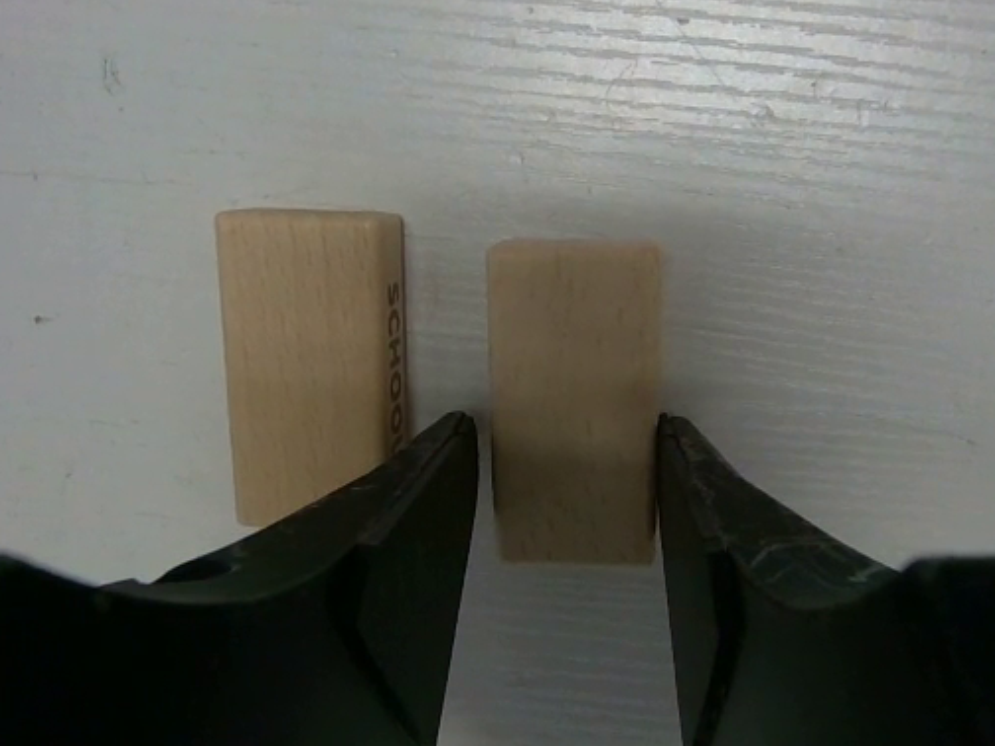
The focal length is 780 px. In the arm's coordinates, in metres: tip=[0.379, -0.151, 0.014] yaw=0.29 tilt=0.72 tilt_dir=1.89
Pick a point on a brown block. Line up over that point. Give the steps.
Brown block: pixel (573, 304)
Going straight down, the gripper lands at: (563, 434)
Gap right in the image: about 0.003 m
Gap up in the image: about 0.026 m
Image right, in the arm's axes = (cos(yaw), sin(yaw)) = (cos(0.29), sin(0.29)) = (0.958, 0.286)
Image up, in the arm's axes = (-sin(yaw), cos(yaw)) = (-0.286, 0.958)
Move = gap right * image right + gap up * image up = 0.003 * (0.958, 0.286) + 0.026 * (-0.286, 0.958) = (-0.005, 0.026) m
New position = tip + move = (0.379, -0.151) + (-0.005, 0.026) = (0.374, -0.125) m
Distance to move = sqrt((-0.005)^2 + 0.026^2) = 0.026 m
Lined up already (within 0.02 m)? 0.026 >= 0.02, so no
